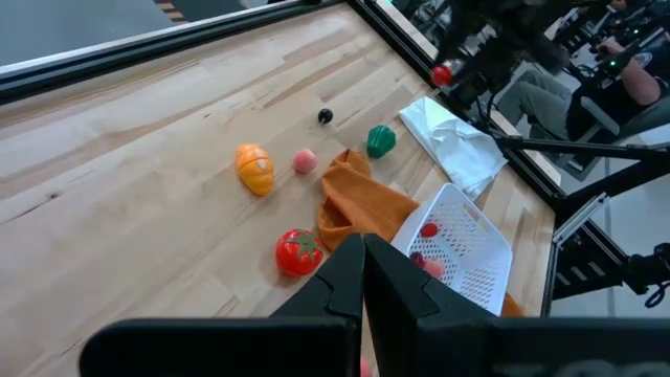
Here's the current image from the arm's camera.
The displacement taking the white perforated plastic container @ column 468, row 245 to the red cherry @ column 431, row 230, expressed in the camera's left/right, up/down and forward/back, is 6.0 centimeters left, 2.4 centimeters up and 0.3 centimeters back.
In this photo, the way the red cherry must go, left or right, to reach the tomato @ column 298, row 249 is left.
